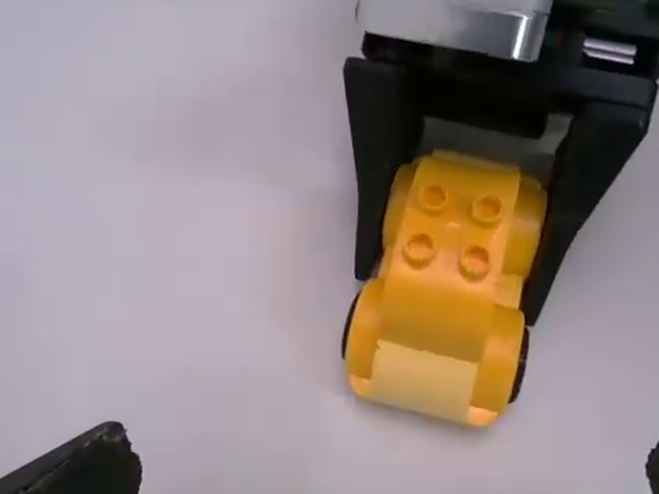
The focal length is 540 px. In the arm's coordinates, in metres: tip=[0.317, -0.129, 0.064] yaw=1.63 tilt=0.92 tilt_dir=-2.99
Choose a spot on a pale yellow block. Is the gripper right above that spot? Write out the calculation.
Pale yellow block: at (419, 380)
Spot straight below the gripper: (430, 488)
Error right in the picture ≈ -0.001 m
Error up in the picture ≈ 0.030 m
Picture right, in the arm's axes = (cos(yaw), sin(yaw)) = (cos(1.63), sin(1.63)) = (-0.059, 0.998)
Picture up, in the arm's axes = (-sin(yaw), cos(yaw)) = (-0.998, -0.059)
Move = error right * picture right + error up * picture up = -0.001 * (-0.059, 0.998) + 0.030 * (-0.998, -0.059) = (-0.030, -0.003) m
Target = tip + move = (0.317, -0.129) + (-0.030, -0.003) = (0.287, -0.132) m
Distance to move = sqrt((-0.030)^2 + (-0.003)^2) = 0.030 m
Lined up (within 0.02 m)? 0.030 >= 0.02, so no
